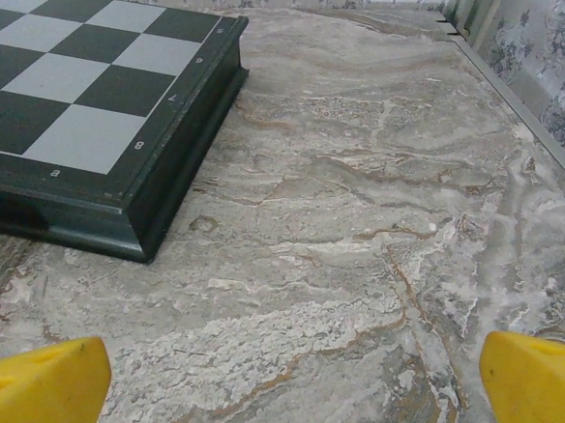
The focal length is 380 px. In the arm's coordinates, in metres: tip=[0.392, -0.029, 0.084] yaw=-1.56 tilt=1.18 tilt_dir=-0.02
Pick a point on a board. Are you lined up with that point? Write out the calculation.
Board: at (108, 95)
Going straight down, the gripper lands at: (284, 421)
Error right in the picture ≈ -0.094 m
Error up in the picture ≈ 0.141 m
Picture right, in the arm's axes = (cos(yaw), sin(yaw)) = (cos(-1.56), sin(-1.56)) = (0.011, -1.000)
Picture up, in the arm's axes = (-sin(yaw), cos(yaw)) = (1.000, 0.011)
Move = error right · picture right + error up · picture up = -0.094 · (0.011, -1.000) + 0.141 · (1.000, 0.011) = (0.140, 0.096) m
New position = tip + move = (0.392, -0.029) + (0.140, 0.096) = (0.532, 0.067) m
Length of the move = √(0.140² + 0.096²) = 0.170 m
Lined up (within 0.02 m)? 0.170 ≥ 0.02, so no
